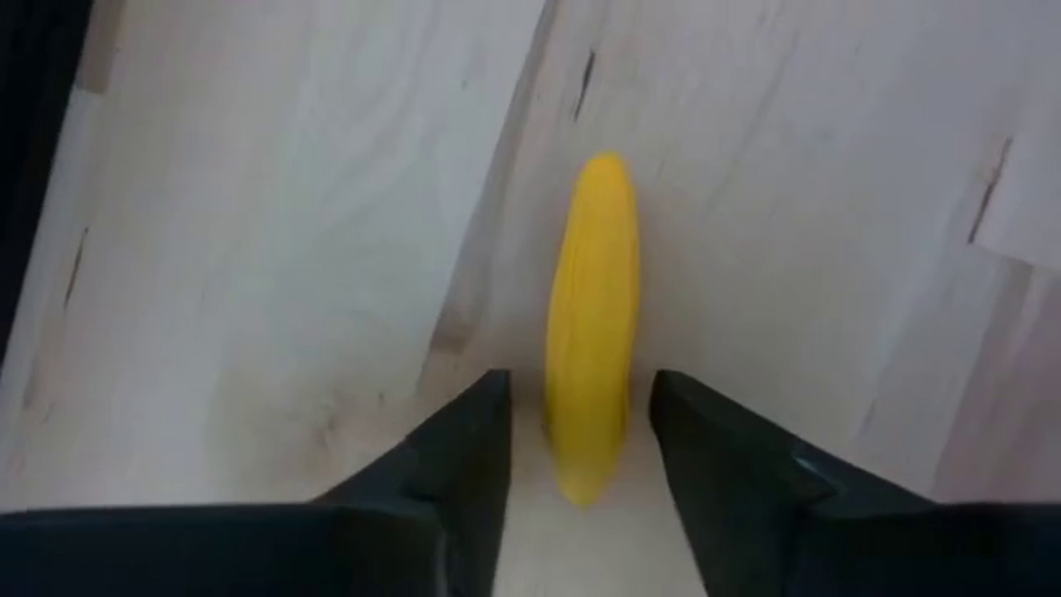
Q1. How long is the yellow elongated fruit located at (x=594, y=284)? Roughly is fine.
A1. 0.06 m

